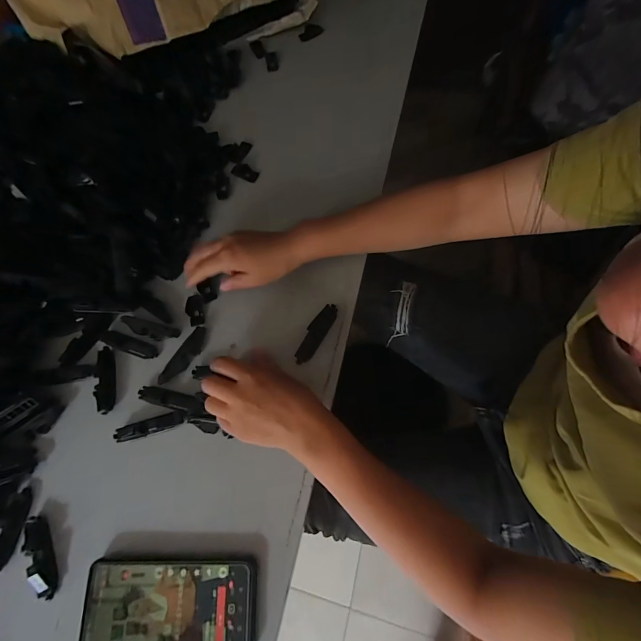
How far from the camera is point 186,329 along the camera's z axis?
0.422 meters

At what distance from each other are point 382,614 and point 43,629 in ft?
2.336

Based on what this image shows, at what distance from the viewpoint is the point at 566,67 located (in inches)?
26.62

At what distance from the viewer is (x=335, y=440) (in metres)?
0.313

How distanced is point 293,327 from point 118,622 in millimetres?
332

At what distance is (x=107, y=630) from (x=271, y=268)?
389 mm

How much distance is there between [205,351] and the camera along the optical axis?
40.8 centimetres

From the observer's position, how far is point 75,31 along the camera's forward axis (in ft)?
1.631

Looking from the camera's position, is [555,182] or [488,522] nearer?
[555,182]

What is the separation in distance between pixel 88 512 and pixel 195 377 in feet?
0.593

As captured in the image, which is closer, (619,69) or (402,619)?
(619,69)

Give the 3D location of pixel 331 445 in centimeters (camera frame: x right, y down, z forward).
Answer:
(1.0, 11.7, 31.0)

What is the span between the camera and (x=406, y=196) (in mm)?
369

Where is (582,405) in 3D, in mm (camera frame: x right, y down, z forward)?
(214, 69, 270)

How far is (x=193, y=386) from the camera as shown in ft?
1.287

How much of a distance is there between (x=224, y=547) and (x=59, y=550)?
0.182 meters

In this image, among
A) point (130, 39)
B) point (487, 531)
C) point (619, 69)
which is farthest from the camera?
point (619, 69)

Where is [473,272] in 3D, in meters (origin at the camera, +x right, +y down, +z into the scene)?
(0.257, -0.080, 0.557)

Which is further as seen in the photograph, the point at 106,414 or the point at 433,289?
the point at 433,289

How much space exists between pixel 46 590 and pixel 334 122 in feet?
2.242

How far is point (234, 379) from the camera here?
32.5 centimetres

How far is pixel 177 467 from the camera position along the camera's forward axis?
0.408m

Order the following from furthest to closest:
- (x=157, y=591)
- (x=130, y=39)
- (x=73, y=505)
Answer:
1. (x=130, y=39)
2. (x=73, y=505)
3. (x=157, y=591)
